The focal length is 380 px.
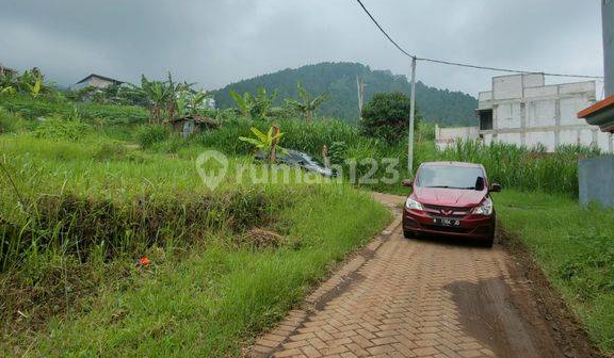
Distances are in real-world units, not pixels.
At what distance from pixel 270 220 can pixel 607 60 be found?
10372mm

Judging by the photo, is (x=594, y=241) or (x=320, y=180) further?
(x=320, y=180)

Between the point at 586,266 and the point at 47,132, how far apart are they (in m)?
11.1

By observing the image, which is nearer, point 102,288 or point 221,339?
point 221,339

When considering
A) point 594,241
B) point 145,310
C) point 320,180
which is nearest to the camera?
point 145,310

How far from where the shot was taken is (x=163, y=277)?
3.95 metres

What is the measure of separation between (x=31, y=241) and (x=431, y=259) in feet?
18.2

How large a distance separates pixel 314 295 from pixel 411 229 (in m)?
3.71

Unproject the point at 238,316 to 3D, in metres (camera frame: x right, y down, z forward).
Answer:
(-0.61, 1.22, 3.38)

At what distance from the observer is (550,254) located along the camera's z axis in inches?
229

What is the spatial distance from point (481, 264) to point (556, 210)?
552 cm

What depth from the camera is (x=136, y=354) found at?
2663mm

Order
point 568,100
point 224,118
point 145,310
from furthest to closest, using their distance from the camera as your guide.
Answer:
point 568,100 > point 224,118 > point 145,310

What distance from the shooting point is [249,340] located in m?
3.25

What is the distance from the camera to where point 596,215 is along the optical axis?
277 inches

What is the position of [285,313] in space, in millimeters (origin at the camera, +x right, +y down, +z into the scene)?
(-223, 1353, 3830)

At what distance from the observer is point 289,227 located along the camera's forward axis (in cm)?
633

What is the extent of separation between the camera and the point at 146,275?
395cm

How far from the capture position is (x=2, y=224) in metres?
3.44

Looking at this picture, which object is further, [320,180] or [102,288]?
[320,180]

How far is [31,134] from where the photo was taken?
8763mm

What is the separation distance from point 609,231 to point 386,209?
534 cm

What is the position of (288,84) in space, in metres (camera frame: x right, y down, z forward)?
(-3.60, -17.95, 71.41)
